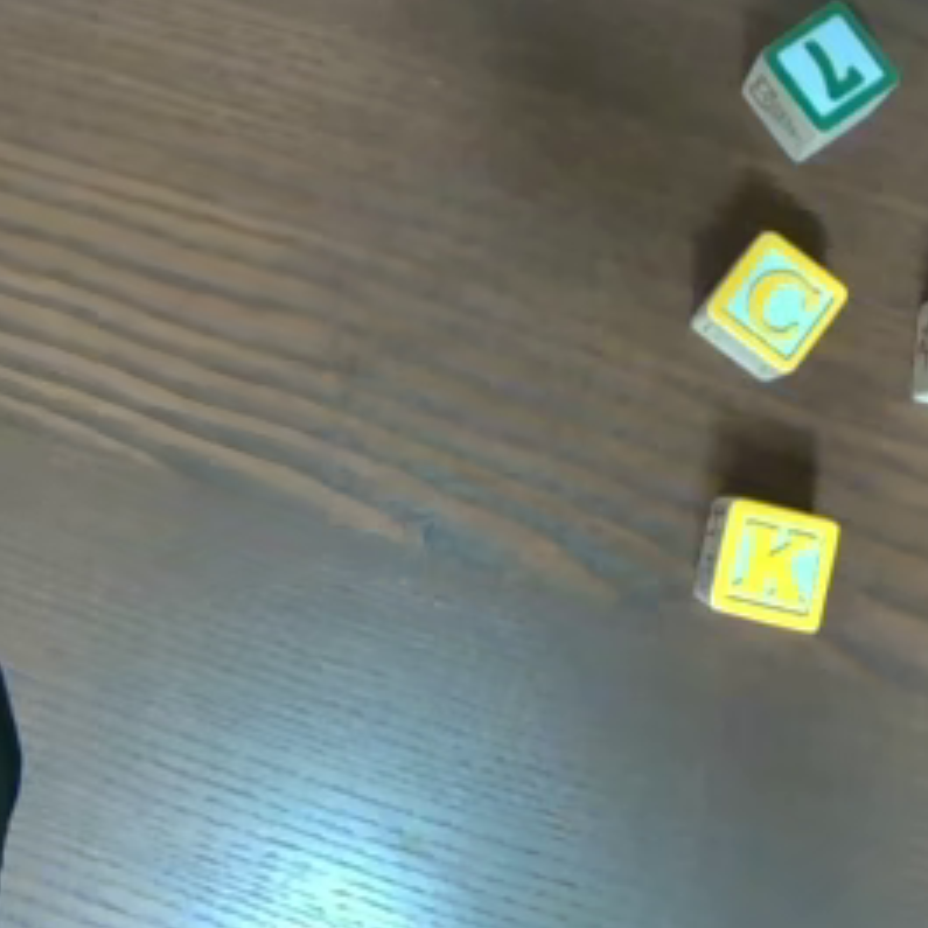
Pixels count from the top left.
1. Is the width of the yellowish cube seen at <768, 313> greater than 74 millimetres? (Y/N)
N
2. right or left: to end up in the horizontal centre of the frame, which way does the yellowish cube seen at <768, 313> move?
left
